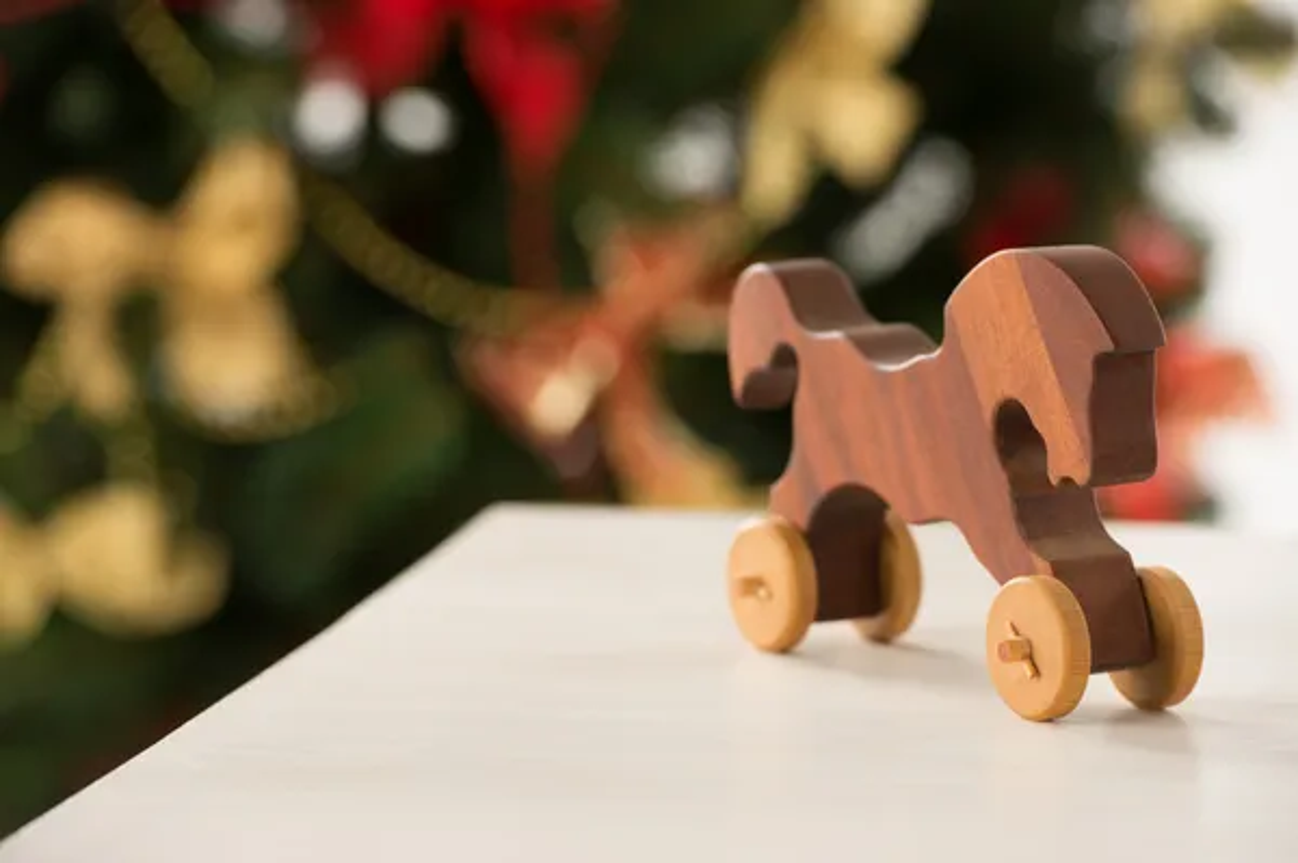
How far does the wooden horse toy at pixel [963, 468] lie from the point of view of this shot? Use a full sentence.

The depth of the wooden horse toy at pixel [963, 468] is 0.681m.

